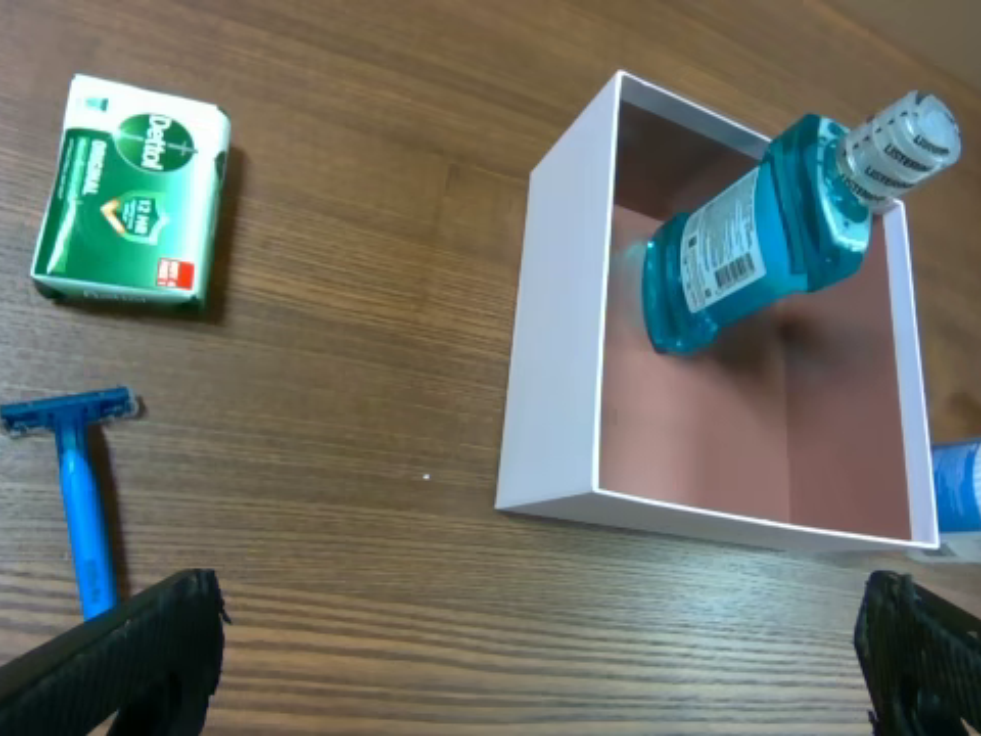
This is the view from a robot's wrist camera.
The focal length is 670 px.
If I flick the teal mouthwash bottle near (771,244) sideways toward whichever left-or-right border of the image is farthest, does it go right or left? Left
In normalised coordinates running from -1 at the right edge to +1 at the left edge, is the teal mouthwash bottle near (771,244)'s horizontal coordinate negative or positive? Negative
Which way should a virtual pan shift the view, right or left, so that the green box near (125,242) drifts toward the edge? Right
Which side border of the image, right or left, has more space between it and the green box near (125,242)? Right
